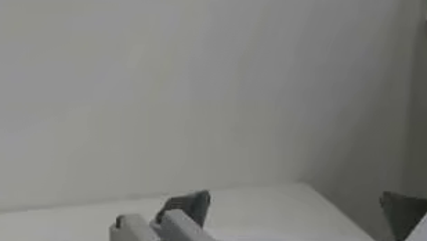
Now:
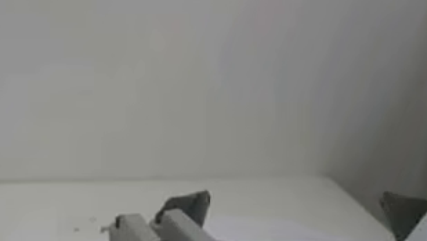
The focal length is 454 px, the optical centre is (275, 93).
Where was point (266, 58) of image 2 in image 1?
[232, 69]
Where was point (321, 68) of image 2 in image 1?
[288, 74]
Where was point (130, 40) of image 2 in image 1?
[94, 62]
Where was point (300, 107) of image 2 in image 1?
[271, 114]
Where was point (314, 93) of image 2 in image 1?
[284, 100]
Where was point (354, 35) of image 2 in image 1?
[318, 39]
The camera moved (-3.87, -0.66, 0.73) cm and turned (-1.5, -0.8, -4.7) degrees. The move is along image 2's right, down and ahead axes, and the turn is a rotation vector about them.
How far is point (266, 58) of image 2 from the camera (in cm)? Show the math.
Match in image 1: (232, 69)
Lens distortion: small
With the camera's turn undone = (232, 69) rotated by (1.5, 0.8, 4.7) degrees = (241, 54)
Shift in x = 241 - 266 = -25 px
Pixels from centre = 241 - 275 = -34 px
Depth = (focal length * move right - pixels from centre * move ahead) / shift = (454 * (-3.87) - (-34) * 0.73) / (-25) = (-1756.98 - (-24.82)) / (-25) = -1732.16 / (-25) = 69.3 cm
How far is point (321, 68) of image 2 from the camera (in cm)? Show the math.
Match in image 1: (288, 74)
Lens distortion: small
With the camera's turn undone = (288, 74) rotated by (1.5, 0.8, 4.7) degrees = (296, 63)
Shift in x = 296 - 321 = -25 px
Pixels from centre = 296 - 275 = 21 px
Depth = (focal length * move right - pixels from centre * move ahead) / shift = (454 * (-3.87) - 21 * 0.73) / (-25) = (-1756.98 - 15.33) / (-25) = -1772.31 / (-25) = 70.9 cm
